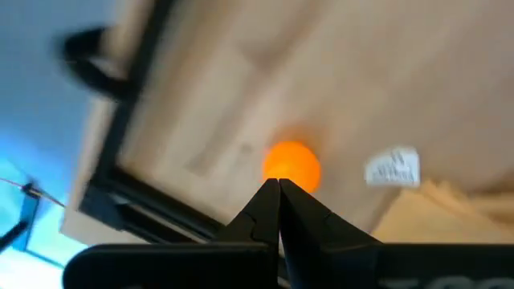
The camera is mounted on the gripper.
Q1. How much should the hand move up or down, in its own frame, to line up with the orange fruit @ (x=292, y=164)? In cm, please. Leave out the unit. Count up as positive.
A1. -3.6

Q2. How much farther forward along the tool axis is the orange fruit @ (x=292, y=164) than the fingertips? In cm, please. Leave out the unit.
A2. 11.0

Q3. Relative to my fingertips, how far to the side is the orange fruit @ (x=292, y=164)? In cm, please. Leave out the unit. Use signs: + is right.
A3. +1.9

